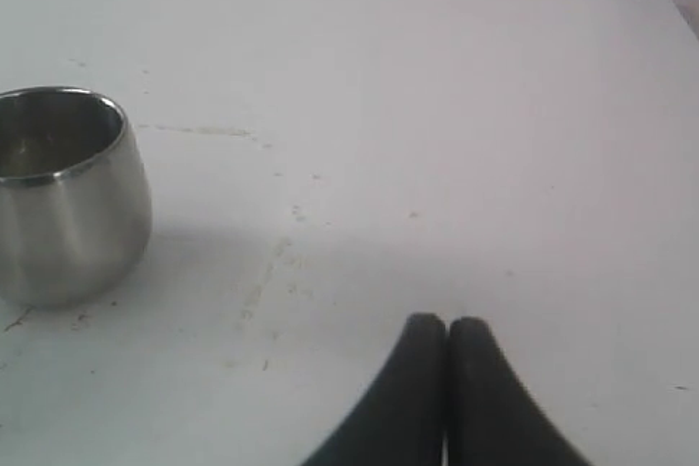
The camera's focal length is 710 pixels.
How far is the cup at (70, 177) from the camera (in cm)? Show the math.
Physical size ≈ 9.6 cm
Opposite edges: (70, 88), (70, 305)
Size in pixels = 305 − 88 = 217 px
Distance from the camera = focal length × physical size ÷ size in pixels = 710 × 9.6 ÷ 217 = 31.4 cm
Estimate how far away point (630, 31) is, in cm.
68.0
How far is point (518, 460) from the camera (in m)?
0.075
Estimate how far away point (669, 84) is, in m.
0.599
